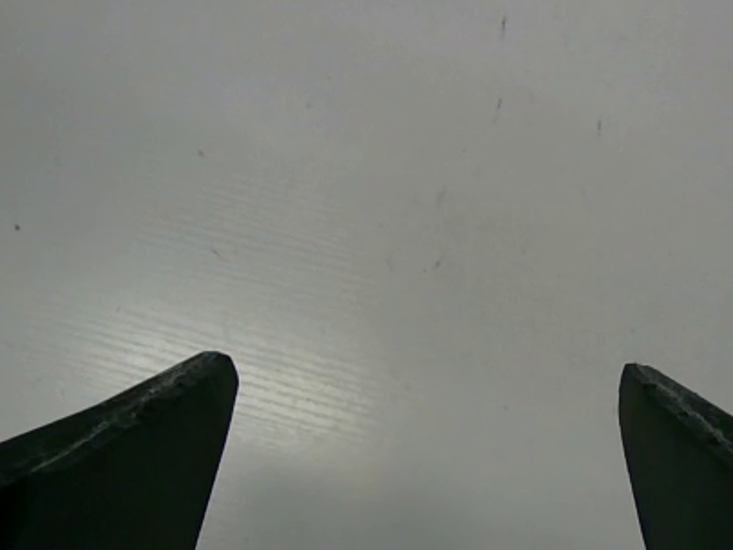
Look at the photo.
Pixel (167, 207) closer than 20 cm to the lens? Nope.
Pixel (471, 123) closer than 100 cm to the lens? Yep.
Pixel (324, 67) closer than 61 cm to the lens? Yep.
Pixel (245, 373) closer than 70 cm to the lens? Yep.
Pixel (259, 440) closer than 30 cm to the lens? Nope.
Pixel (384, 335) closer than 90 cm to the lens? Yep.
